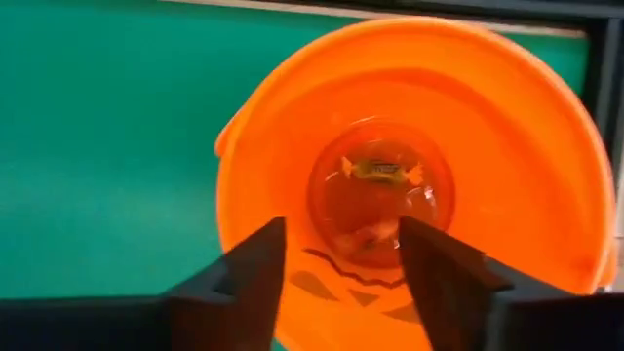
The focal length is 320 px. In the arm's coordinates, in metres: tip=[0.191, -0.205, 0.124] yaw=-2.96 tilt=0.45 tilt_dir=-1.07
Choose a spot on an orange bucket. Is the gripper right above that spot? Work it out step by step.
Orange bucket: at (409, 175)
Where the gripper would land: (357, 211)
Offset right in the image ≈ 0.037 m
Offset up in the image ≈ 0.027 m
Image right, in the arm's axes = (cos(yaw), sin(yaw)) = (cos(-2.96), sin(-2.96)) = (-0.984, -0.181)
Image up, in the arm's axes = (-sin(yaw), cos(yaw)) = (0.181, -0.984)
Move = offset right · image right + offset up · image up = 0.037 · (-0.984, -0.181) + 0.027 · (0.181, -0.984) = (-0.032, -0.033) m
Goal = tip + move = (0.191, -0.205) + (-0.032, -0.033) = (0.159, -0.238) m
Distance to move = √((-0.032)² + (-0.033)²) = 0.046 m
Lined up (within 0.02 m)? 0.046 ≥ 0.02, so no
